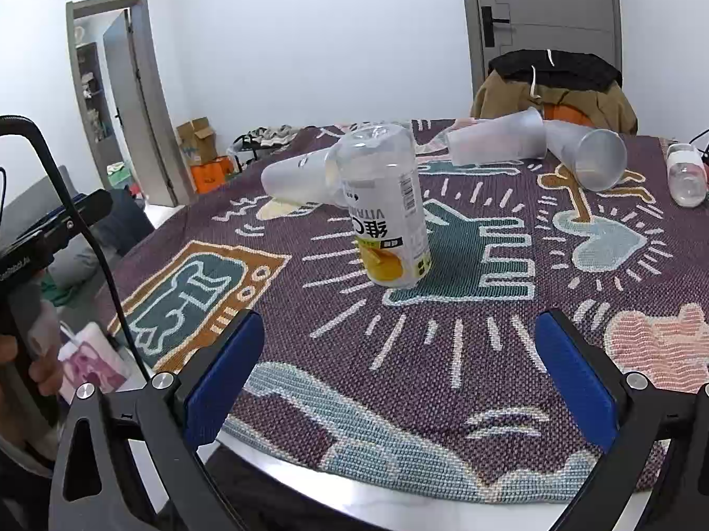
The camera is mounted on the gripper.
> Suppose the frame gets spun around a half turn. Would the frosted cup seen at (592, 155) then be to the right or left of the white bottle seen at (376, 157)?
left
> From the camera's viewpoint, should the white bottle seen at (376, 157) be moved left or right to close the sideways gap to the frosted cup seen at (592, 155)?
right
